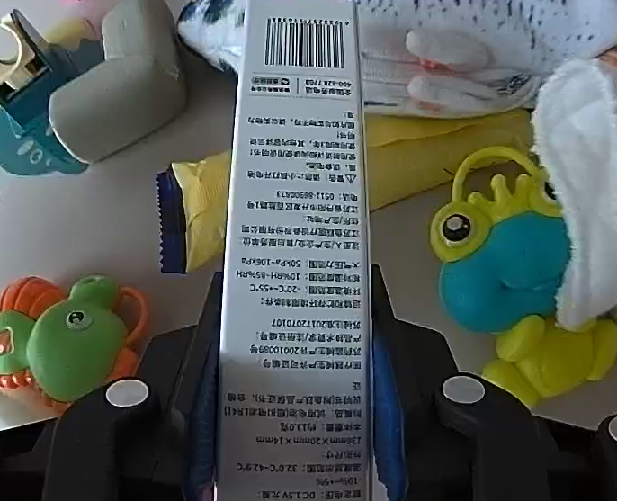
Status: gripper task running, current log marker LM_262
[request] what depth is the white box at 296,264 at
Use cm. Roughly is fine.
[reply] 10
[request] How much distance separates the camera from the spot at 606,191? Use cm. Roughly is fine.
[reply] 11
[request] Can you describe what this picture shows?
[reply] A black gripper holds a long white box covered in upside-down Chinese text, with colourful plastic toys, a yellow packet and some soft fabric items on a pale surface behind it.
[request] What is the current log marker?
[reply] LM_262
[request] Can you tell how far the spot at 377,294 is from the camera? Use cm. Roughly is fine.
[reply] 11
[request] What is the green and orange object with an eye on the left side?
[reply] It is a plastic toy shaped like an animal, possibly a fish or turtle.
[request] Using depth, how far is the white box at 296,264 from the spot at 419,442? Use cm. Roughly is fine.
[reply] 4
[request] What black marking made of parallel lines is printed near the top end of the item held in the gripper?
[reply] A barcode
